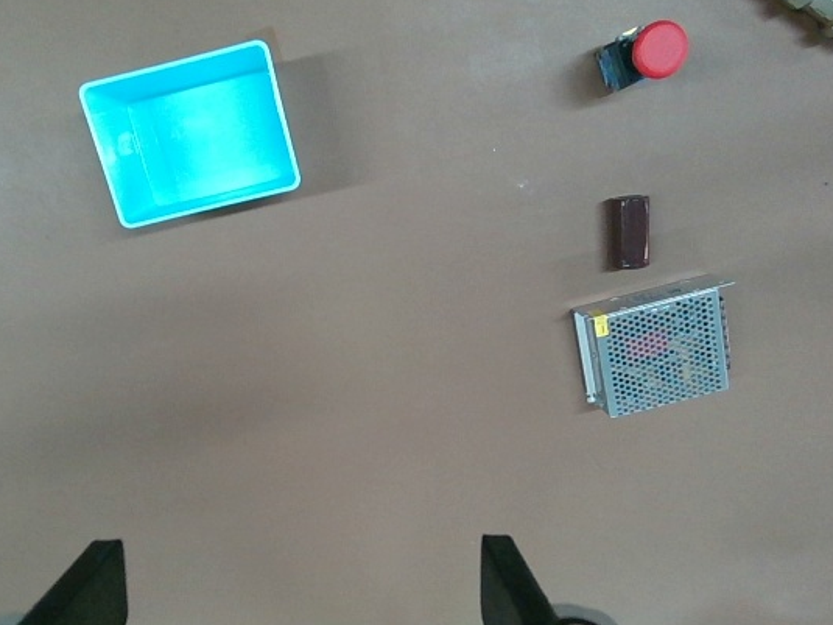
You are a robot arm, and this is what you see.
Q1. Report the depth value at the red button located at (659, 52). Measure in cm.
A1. 43.0 cm.

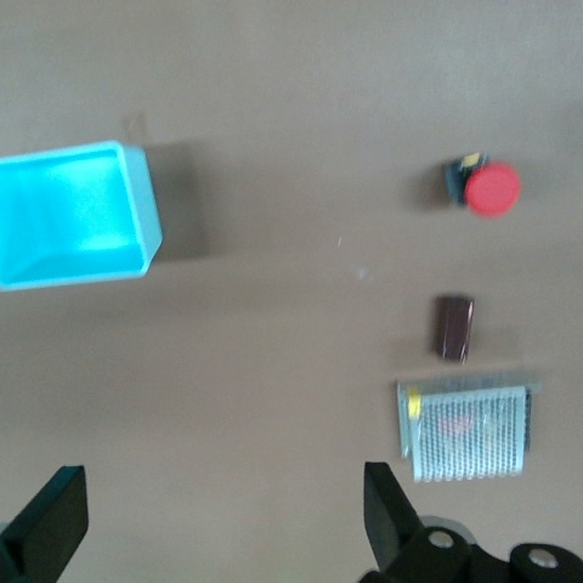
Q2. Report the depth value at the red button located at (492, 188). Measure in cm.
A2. 34.7 cm.

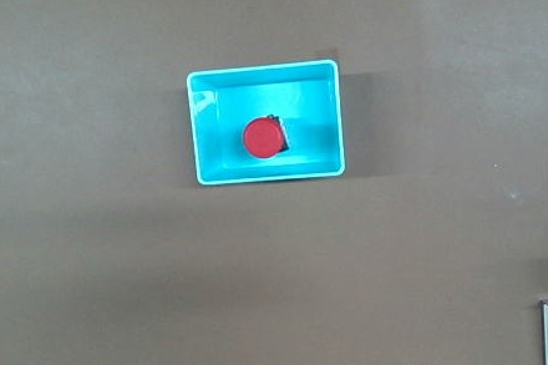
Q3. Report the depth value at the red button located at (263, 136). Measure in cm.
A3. 45.0 cm.

